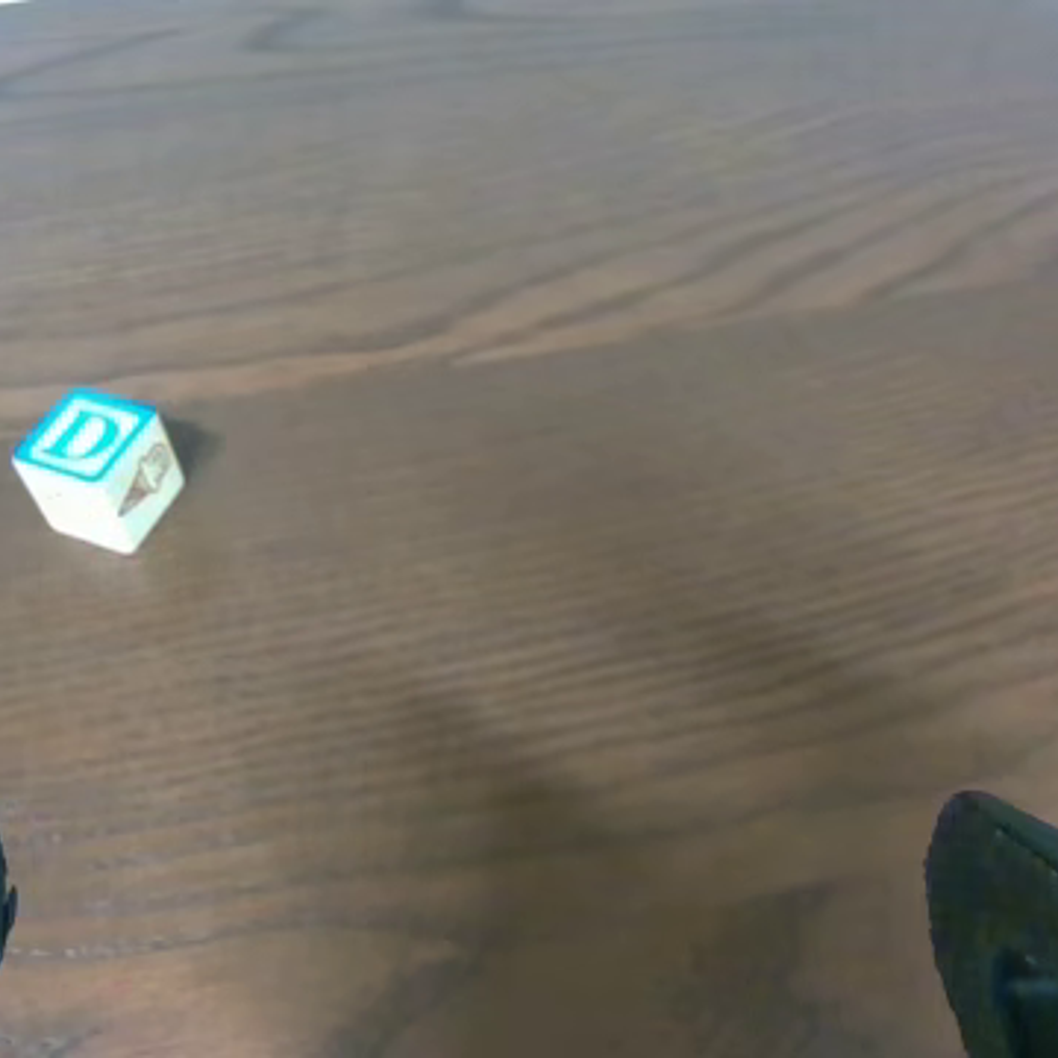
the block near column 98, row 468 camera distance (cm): 25.2
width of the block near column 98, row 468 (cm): 4.2
